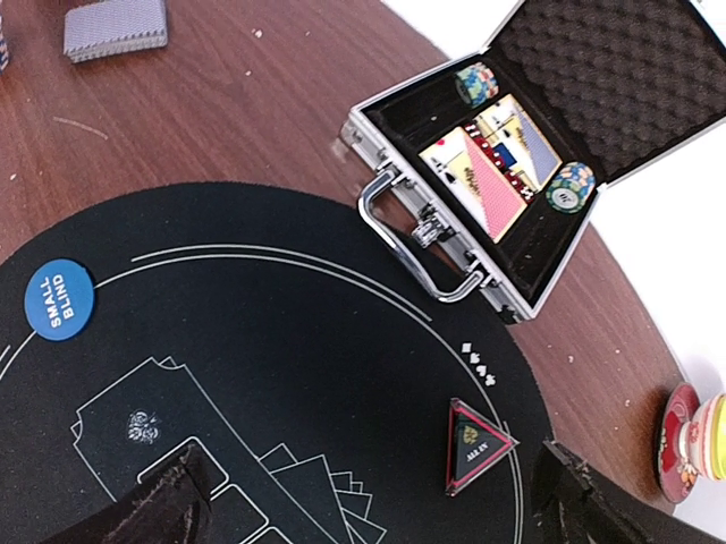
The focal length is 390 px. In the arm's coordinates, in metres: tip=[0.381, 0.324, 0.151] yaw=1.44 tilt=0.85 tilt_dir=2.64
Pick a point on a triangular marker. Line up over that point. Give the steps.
Triangular marker: at (480, 444)
Going straight down, the gripper lands at: (288, 438)
Error right in the image: about 0.135 m
Error up in the image: about -0.012 m
Image right, in the arm's axes = (cos(yaw), sin(yaw)) = (cos(1.44), sin(1.44)) = (0.130, 0.991)
Image up, in the arm's axes = (-sin(yaw), cos(yaw)) = (-0.991, 0.130)
Move = error right * image right + error up * image up = 0.135 * (0.130, 0.991) + (-0.012) * (-0.991, 0.130) = (0.029, 0.132) m
New position = tip + move = (0.381, 0.324) + (0.029, 0.132) = (0.410, 0.456) m
Distance to move = sqrt(0.029^2 + 0.132^2) = 0.135 m
Already lined up (within 0.02 m)? 0.135 >= 0.02, so no
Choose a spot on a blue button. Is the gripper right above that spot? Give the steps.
Blue button: at (59, 294)
Going straight down, the gripper lands at: (288, 438)
Error right in the image: about -0.147 m
Error up in the image: about 0.069 m
Image right, in the arm's axes = (cos(yaw), sin(yaw)) = (cos(1.44), sin(1.44)) = (0.130, 0.991)
Image up, in the arm's axes = (-sin(yaw), cos(yaw)) = (-0.991, 0.130)
Move = error right * image right + error up * image up = -0.147 * (0.130, 0.991) + 0.069 * (-0.991, 0.130) = (-0.087, -0.137) m
New position = tip + move = (0.381, 0.324) + (-0.087, -0.137) = (0.294, 0.187) m
Distance to move = sqrt((-0.087)^2 + (-0.137)^2) = 0.162 m
Lined up (within 0.02 m)? 0.162 >= 0.02, so no
